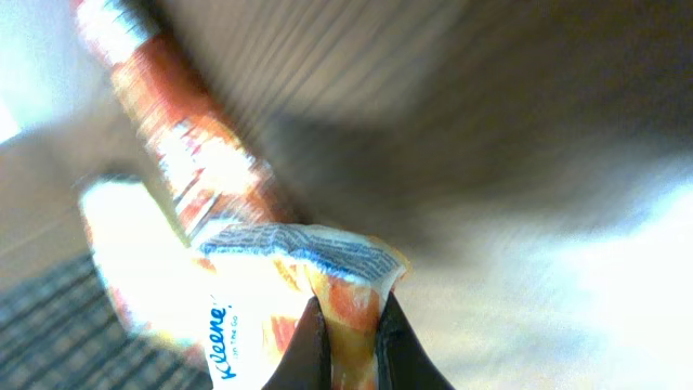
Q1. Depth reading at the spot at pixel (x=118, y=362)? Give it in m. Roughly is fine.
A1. 0.46 metres

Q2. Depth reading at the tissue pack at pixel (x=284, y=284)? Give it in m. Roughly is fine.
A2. 0.10 metres

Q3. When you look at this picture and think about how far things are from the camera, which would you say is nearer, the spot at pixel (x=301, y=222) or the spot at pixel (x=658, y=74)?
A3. The spot at pixel (x=658, y=74)

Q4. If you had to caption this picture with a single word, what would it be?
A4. Grasping

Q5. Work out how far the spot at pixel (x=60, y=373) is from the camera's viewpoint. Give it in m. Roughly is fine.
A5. 0.42 metres

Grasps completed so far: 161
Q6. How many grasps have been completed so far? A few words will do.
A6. 161 grasps

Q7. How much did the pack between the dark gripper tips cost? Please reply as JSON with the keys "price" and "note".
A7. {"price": null, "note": "The photo doesn't show what the pack cost, so I can't tell."}

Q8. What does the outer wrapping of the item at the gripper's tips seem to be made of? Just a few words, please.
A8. Thin, flexible plastic film

